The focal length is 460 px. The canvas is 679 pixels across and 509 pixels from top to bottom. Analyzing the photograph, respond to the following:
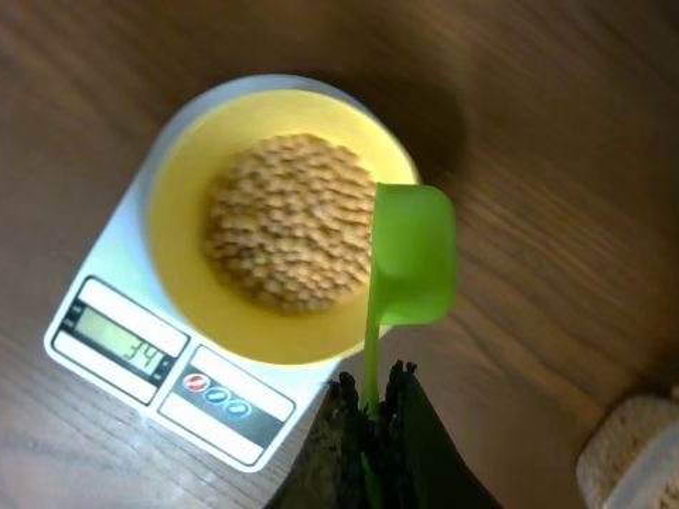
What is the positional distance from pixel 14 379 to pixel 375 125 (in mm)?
276

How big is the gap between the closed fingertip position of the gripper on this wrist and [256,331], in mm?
135

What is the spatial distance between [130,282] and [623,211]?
0.298 metres

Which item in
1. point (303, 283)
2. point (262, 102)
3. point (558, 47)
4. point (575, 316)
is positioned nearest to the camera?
point (262, 102)

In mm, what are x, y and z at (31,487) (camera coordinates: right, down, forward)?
(-198, 150, 304)

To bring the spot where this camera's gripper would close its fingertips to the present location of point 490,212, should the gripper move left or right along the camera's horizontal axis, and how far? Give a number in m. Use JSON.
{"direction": "right", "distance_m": 0.089}

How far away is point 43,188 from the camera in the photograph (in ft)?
0.914

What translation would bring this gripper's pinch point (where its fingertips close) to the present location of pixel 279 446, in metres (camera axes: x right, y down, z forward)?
(-0.043, 0.090, 0.205)

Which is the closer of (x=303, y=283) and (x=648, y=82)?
(x=303, y=283)

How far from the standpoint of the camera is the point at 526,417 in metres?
0.295

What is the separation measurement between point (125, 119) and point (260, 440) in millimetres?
207

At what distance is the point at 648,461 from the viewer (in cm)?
22.9

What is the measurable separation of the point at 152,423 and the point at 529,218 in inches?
10.68

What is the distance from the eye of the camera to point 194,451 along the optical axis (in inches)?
11.83

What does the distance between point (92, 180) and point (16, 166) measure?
0.147 feet

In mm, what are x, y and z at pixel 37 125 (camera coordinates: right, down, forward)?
(-176, -76, 274)

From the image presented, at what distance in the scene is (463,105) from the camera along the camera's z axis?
269 mm

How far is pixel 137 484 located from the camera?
303 mm

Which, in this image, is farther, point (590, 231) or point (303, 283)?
point (590, 231)

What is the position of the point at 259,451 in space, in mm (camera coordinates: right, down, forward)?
(-48, 120, 282)

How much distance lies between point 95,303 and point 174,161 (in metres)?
0.120

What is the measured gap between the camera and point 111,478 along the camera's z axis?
30.3 centimetres

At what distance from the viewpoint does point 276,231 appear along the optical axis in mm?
234

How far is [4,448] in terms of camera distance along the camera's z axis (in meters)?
0.301

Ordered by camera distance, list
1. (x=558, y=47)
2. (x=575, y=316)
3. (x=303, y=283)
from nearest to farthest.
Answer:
(x=303, y=283) → (x=558, y=47) → (x=575, y=316)

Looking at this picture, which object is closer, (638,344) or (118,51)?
(118,51)

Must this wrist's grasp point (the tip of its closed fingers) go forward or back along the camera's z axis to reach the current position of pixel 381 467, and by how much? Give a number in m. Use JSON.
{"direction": "back", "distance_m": 0.028}
